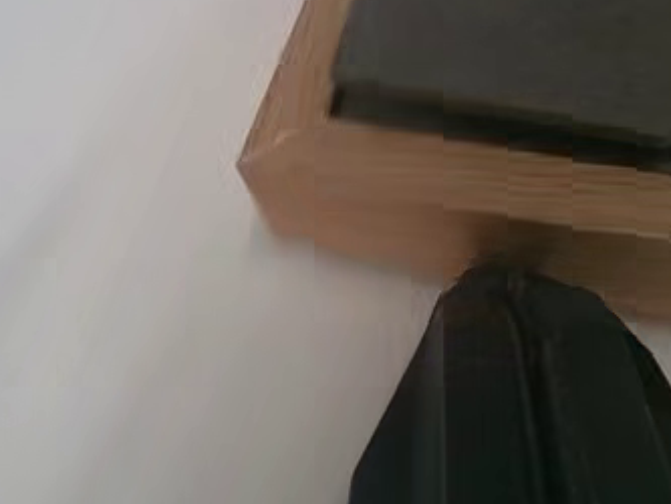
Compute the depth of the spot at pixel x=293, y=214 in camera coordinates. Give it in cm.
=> 10.5 centimetres
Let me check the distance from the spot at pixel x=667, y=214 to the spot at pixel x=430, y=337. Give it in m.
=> 0.028 metres
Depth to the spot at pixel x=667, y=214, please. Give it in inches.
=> 3.1 inches
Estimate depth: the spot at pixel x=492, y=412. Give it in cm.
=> 6.3 centimetres
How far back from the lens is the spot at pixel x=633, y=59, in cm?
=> 8.6 centimetres
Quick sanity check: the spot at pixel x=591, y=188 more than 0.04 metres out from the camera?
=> yes
